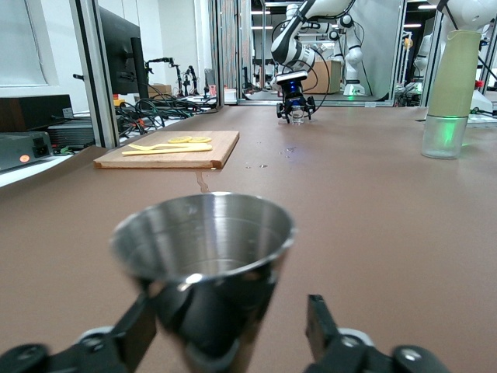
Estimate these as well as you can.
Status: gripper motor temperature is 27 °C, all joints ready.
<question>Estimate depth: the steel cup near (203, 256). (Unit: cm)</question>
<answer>16.2 cm</answer>
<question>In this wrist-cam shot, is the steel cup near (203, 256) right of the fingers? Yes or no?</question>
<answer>no</answer>
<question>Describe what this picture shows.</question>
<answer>A shiny metal cup is close to the camera between black gripper fingers, above a brown table with a wooden board holding yellow utensils, and a white robot arm stands in the background.</answer>
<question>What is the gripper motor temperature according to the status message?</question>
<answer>27 °C</answer>
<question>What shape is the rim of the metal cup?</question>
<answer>Round.</answer>
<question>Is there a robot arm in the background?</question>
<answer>Yes, a white one.</answer>
